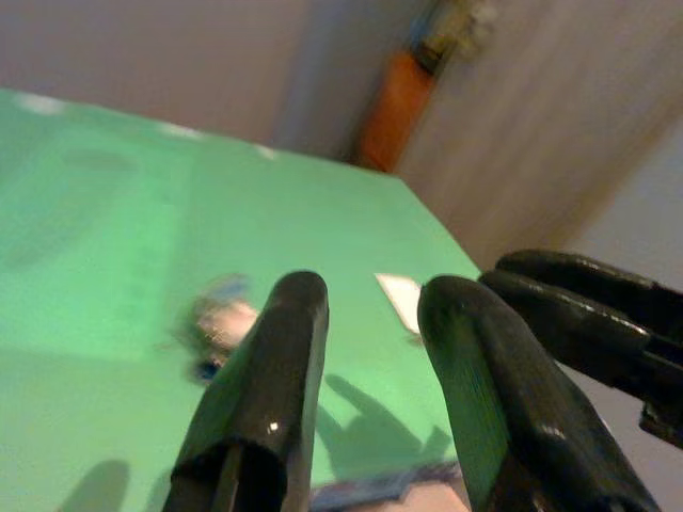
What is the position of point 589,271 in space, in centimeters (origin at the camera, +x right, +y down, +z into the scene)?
(9.7, 0.6, 17.1)

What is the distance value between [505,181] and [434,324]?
903 millimetres

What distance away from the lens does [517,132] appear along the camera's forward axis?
0.886 m

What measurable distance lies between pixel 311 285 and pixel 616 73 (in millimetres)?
905

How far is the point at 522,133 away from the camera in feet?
2.889

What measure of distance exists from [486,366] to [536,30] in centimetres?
96.3

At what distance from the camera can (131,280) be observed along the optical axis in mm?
313

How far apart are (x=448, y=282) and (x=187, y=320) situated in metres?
0.249

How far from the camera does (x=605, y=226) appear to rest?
30.69 inches

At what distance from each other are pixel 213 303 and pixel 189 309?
0.018 meters

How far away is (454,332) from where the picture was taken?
83mm

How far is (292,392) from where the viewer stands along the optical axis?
0.061 m

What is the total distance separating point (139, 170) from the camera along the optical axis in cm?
43.4

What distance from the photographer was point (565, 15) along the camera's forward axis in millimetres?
804

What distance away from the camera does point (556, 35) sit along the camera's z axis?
32.17 inches

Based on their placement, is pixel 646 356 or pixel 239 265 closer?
pixel 646 356

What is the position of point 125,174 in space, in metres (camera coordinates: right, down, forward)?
(-0.215, -0.080, 0.419)

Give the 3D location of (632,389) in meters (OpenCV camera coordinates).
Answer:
(0.104, 0.048, 0.155)

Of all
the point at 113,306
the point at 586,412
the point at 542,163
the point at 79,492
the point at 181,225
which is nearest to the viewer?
the point at 586,412

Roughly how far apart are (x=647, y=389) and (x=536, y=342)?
0.374 ft

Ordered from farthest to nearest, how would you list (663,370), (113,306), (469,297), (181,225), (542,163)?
(542,163)
(181,225)
(113,306)
(663,370)
(469,297)

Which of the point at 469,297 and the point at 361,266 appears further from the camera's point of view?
the point at 361,266

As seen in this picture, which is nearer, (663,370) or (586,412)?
(586,412)
